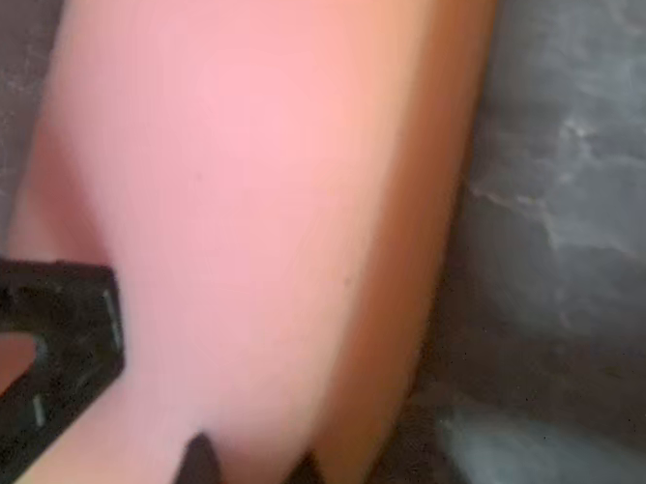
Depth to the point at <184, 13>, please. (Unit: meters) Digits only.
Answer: 0.099
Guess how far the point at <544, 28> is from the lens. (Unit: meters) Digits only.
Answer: 0.102
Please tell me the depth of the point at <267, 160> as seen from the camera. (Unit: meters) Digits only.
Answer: 0.091
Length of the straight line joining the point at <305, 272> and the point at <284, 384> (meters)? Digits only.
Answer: 0.014
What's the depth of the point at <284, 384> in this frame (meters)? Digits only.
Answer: 0.090
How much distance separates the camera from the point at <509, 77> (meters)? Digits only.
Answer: 0.105
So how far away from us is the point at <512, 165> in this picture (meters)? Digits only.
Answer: 0.105
